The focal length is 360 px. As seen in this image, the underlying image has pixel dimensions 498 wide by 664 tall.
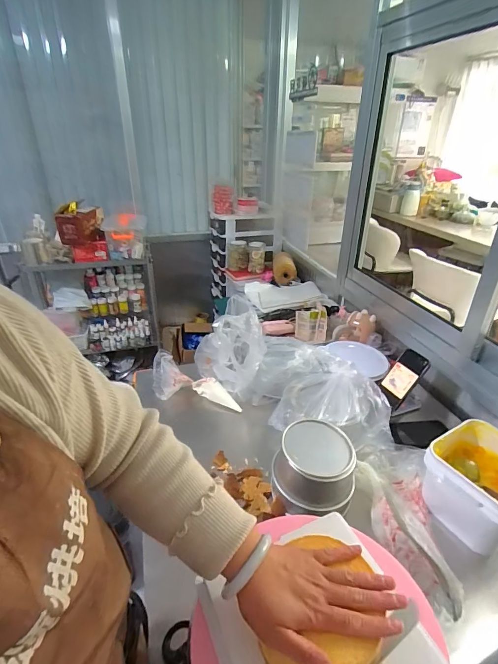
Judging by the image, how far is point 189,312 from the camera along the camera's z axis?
7.357 feet

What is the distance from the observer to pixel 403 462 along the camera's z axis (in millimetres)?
769

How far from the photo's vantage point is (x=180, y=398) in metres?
0.995

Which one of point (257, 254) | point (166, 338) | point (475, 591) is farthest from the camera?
point (166, 338)

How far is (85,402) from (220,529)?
19.6cm

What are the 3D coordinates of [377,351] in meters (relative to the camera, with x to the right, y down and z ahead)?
(0.391, 0.061, 1.113)

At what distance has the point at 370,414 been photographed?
80.9cm

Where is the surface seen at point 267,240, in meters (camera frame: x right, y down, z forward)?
(0.090, -0.447, 1.785)

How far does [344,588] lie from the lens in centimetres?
39.4

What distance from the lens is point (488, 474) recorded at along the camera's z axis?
26.99 inches

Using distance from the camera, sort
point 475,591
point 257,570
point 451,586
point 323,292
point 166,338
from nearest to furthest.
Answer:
point 257,570
point 451,586
point 475,591
point 323,292
point 166,338

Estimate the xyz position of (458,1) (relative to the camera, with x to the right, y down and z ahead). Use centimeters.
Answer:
(47.8, -75.6, 83.3)

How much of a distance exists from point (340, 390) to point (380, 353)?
1.030ft

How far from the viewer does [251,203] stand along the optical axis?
171.7cm

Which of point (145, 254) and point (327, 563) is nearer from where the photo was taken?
point (327, 563)

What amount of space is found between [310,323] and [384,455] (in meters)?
0.517

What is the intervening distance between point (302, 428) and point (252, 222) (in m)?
1.284

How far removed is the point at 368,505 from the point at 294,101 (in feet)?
5.820

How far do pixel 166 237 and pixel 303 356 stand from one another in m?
1.421

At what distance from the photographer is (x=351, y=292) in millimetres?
1340

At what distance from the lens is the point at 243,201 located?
1.739 metres

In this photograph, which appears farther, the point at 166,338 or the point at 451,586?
the point at 166,338

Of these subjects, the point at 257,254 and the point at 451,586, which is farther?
the point at 257,254
